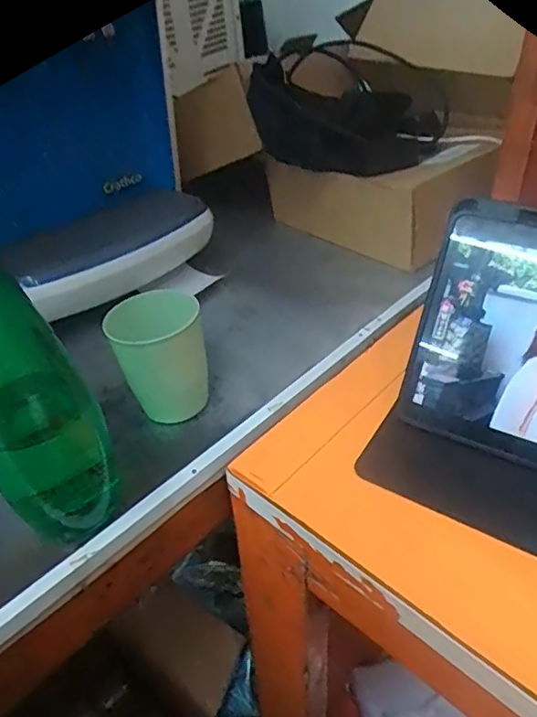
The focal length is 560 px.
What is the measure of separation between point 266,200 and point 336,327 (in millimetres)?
262

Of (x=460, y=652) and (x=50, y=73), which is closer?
(x=460, y=652)

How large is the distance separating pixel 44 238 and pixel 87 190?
0.069 metres

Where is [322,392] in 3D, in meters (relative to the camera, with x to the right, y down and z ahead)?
(0.048, 0.030, 0.488)

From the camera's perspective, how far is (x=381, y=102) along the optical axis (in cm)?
62.3

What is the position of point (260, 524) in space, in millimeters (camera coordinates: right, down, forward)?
(-6, 129, 432)

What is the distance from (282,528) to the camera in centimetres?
40.4

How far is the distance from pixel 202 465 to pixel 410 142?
1.525 feet

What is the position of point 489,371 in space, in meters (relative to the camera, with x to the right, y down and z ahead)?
(0.166, 0.010, 0.416)

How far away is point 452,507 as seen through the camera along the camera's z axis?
1.336ft

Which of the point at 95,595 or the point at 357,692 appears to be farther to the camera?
the point at 357,692

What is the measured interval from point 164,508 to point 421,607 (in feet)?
0.628

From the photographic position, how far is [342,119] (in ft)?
2.017

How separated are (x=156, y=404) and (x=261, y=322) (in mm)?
182

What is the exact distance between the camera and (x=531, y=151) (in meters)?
0.534

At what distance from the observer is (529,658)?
313 mm

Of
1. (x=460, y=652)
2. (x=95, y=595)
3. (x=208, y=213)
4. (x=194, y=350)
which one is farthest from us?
(x=208, y=213)

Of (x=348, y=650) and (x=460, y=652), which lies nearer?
(x=460, y=652)

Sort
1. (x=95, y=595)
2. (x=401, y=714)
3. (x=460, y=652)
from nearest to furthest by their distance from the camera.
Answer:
(x=460, y=652) → (x=95, y=595) → (x=401, y=714)

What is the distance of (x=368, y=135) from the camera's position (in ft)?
2.077

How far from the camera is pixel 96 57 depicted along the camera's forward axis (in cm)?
54.7

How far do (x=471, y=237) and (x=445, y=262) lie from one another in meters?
0.026

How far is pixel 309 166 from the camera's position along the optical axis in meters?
0.641
